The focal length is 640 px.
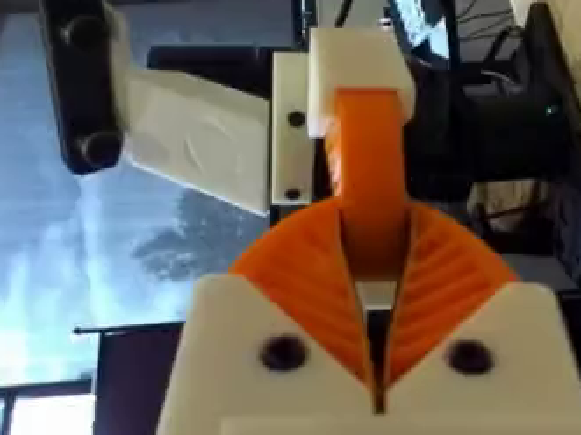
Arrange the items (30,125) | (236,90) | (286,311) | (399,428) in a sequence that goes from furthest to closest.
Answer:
(30,125) → (236,90) → (286,311) → (399,428)

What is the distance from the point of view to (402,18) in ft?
3.311

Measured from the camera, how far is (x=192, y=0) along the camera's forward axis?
8.321 feet

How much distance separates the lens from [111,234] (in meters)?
2.334

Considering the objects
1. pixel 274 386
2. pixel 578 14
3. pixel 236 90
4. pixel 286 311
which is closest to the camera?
pixel 274 386

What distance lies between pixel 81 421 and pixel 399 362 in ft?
7.321

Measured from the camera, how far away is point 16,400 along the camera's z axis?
2219 millimetres

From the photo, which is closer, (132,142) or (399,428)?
(399,428)

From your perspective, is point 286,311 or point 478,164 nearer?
point 286,311

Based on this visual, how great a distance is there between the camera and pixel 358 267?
0.589 feet

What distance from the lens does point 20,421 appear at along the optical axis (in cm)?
219.7

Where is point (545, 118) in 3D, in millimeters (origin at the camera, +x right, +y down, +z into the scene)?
(168, -65, 406)

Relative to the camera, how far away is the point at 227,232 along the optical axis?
2.325 metres

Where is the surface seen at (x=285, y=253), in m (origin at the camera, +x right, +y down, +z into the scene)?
(-0.001, 0.009, 0.172)

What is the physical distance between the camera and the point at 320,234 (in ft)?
0.580

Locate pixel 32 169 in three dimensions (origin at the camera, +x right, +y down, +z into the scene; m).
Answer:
(-0.909, -0.176, 2.394)

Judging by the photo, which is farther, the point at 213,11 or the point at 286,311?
the point at 213,11

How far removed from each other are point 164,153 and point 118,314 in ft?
6.665

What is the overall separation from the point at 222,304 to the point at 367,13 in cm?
228.7

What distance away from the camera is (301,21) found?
7.932ft

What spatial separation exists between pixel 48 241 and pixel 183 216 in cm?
46.3

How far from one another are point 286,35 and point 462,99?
2.151 metres

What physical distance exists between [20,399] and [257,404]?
232.7 centimetres
